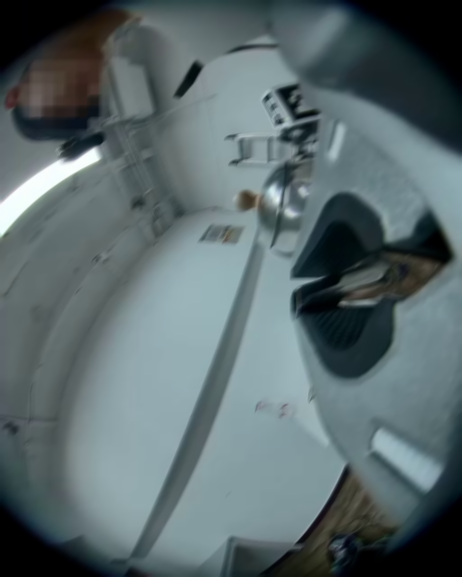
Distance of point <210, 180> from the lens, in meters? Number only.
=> 1.90
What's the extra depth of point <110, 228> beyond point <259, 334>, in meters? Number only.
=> 0.22
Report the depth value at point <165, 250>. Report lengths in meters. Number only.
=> 1.85
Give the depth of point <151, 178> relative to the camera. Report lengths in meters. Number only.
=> 1.74
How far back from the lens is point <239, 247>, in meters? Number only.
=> 1.62
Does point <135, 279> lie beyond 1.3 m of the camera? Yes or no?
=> yes
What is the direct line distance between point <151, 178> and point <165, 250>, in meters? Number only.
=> 1.34
